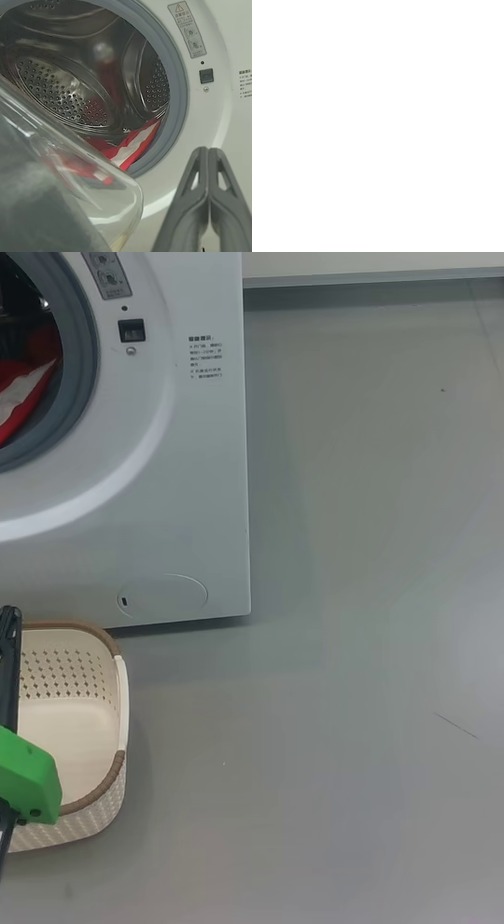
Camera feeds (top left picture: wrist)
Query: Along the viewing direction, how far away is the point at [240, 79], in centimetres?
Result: Looks like 33.1 centimetres.
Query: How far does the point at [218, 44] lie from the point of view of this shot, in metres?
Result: Roughly 0.315 metres from the viewpoint.
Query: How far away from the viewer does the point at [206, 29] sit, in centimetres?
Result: The camera is 31.0 centimetres from the point at [206, 29].
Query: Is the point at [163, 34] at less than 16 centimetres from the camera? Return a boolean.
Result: false
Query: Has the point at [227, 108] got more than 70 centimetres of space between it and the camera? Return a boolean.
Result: false
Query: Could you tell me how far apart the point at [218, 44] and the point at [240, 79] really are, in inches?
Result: It comes to 2.2 inches.
